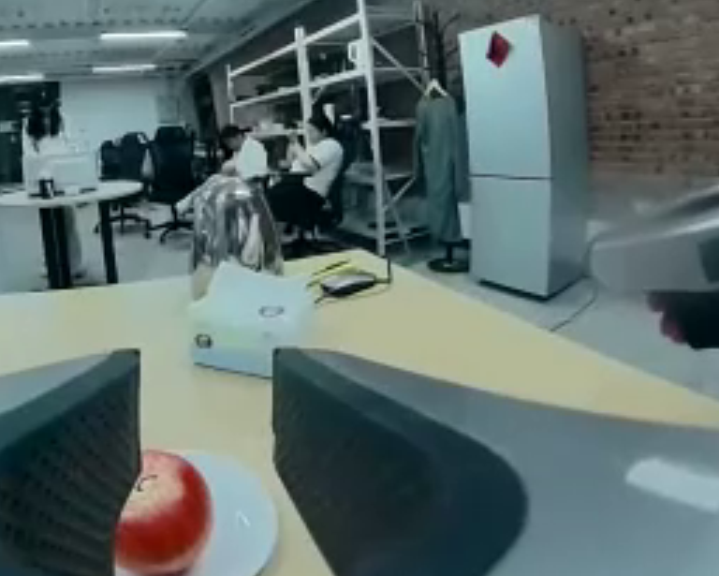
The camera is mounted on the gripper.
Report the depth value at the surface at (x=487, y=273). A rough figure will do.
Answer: 9 feet
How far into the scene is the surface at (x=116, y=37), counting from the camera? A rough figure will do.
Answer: 12 feet
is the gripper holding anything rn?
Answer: No, the jaws are open and nothing is gripped between them.
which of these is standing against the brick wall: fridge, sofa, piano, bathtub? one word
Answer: Fridge
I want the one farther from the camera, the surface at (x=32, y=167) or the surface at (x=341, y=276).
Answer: the surface at (x=32, y=167)
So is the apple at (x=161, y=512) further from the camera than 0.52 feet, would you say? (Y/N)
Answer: Y
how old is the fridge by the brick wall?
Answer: I can't tell the fridge's age from a photo.
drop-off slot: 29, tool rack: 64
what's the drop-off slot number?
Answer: The drop-off slot is 29.
